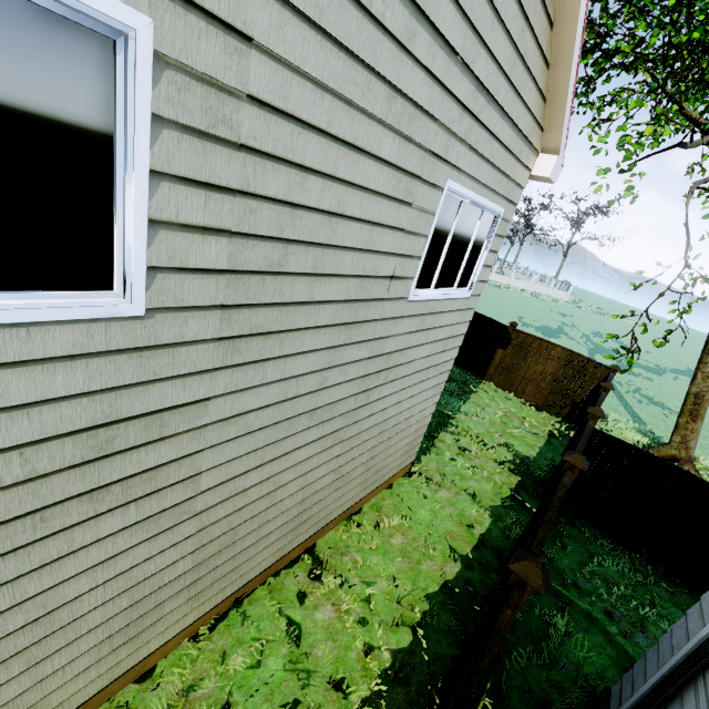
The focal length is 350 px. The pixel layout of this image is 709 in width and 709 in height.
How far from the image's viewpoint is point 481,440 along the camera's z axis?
387 inches

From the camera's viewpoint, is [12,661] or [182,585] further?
[182,585]

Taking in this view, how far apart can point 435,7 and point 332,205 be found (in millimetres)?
1664

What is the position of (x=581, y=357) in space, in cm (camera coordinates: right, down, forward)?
(766, 9, 1199)

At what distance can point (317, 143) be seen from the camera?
2.47 meters

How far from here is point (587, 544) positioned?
7.20 metres

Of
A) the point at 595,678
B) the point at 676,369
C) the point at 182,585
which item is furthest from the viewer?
the point at 676,369

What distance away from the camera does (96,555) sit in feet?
8.54

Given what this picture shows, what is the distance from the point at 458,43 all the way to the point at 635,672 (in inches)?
268

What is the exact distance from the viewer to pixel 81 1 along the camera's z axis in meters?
1.39

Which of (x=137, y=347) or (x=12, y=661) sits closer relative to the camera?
(x=137, y=347)

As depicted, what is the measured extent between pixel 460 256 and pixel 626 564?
684cm

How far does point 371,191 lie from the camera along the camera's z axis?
308 cm

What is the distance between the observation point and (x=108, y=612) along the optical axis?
9.63ft

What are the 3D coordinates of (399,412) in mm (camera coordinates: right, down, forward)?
(741, 961, 5855)

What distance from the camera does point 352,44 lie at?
233cm

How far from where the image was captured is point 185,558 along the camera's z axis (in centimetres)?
339

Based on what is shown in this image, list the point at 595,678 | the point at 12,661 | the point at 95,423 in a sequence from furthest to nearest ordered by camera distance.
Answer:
1. the point at 595,678
2. the point at 12,661
3. the point at 95,423

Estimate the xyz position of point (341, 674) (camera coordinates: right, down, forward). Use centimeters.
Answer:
(-15, 376, 417)

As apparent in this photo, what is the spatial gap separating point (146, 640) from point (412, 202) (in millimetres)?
5080

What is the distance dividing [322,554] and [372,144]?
551 cm

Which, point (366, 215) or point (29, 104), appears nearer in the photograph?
point (29, 104)

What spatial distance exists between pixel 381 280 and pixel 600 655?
631 cm
